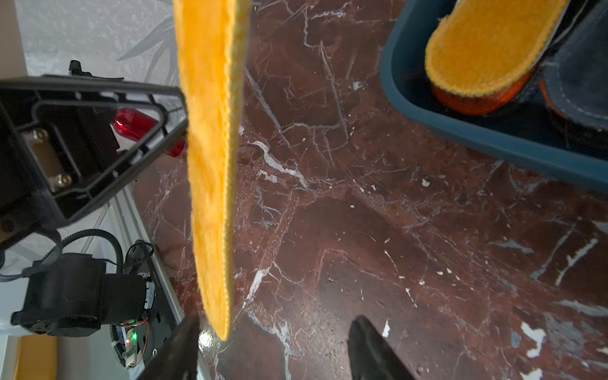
How long would a straight line from the spot at 117,234 to the spot at 95,1 be in inches? Just the number. 16.1
From the camera, how far is the spot at 117,234 in inches? Just the number. 20.7
What depth would a depth sensor at the camera report for the spot at 565,139 in inches? Just the number. 7.6
